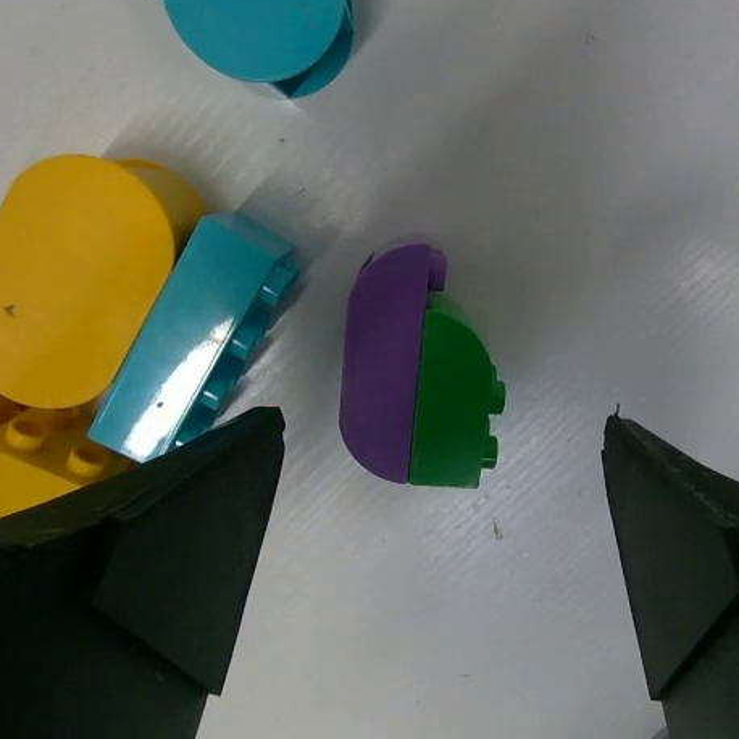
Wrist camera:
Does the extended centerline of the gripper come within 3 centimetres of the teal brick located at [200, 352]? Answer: No.
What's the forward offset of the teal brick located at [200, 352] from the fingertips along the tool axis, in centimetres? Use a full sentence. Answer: The teal brick located at [200, 352] lies ahead of the gripper tips, along the gripper axis, by 1.5 centimetres.
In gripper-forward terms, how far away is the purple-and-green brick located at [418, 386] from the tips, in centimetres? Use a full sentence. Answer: Depth-wise, along the approach, the purple-and-green brick located at [418, 386] lies in front of the fingers by 1.3 centimetres.
